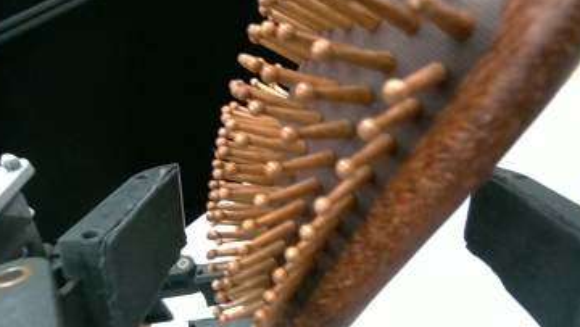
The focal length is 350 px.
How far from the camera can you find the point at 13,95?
3.117 feet

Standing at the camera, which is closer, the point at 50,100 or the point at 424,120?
the point at 424,120

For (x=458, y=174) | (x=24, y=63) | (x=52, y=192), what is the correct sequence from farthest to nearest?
1. (x=52, y=192)
2. (x=24, y=63)
3. (x=458, y=174)

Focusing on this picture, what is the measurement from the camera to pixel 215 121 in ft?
4.402

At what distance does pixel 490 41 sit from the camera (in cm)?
4.0

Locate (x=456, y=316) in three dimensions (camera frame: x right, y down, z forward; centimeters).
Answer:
(10.6, 9.8, 22.3)

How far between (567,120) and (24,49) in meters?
1.182

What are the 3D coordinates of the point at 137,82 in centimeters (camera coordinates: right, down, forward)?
(-49.5, -26.2, 113.6)

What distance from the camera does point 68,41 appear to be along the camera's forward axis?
987 millimetres

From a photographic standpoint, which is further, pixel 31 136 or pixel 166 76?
pixel 166 76

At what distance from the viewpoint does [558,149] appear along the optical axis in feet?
0.967

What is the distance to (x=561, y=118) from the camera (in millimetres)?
322

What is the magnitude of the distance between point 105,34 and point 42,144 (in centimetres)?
37.1

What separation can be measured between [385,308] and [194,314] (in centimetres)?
16.7

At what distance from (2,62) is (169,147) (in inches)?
20.36

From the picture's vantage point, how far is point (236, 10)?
1289 millimetres

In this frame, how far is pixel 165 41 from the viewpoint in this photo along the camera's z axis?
3.801ft

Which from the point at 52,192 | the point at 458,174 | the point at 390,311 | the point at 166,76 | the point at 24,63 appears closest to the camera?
the point at 458,174

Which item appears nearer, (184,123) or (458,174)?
(458,174)

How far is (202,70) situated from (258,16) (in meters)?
0.311

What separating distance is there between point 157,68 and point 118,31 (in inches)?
6.15

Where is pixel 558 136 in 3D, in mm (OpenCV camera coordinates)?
(237, -24, 306)

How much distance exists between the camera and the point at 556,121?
321 mm
